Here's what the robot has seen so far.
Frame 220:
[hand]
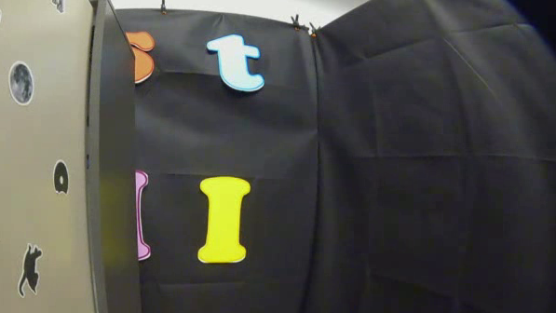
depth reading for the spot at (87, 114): 318 millimeters
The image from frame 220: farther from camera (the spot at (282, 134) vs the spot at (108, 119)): the spot at (282, 134)
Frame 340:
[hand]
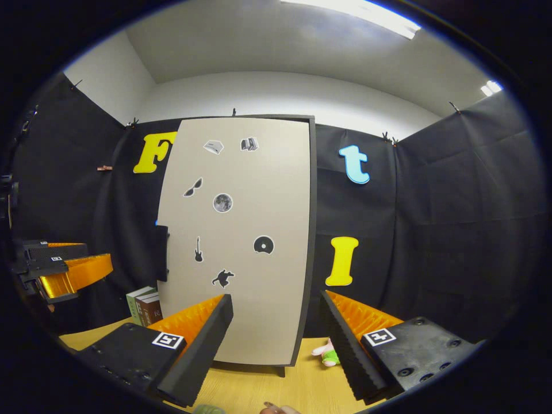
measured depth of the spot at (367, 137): 998 millimeters
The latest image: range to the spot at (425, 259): 614 millimeters
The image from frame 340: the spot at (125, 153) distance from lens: 819 millimeters
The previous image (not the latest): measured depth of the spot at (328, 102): 987 millimeters
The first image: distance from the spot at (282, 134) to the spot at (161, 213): 455 millimeters
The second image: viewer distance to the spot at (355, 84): 1136 millimeters
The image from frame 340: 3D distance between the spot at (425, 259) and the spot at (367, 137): 868 millimeters
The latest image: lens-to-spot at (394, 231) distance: 857 millimeters
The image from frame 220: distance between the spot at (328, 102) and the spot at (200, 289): 778 millimeters
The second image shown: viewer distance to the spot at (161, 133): 884 millimeters
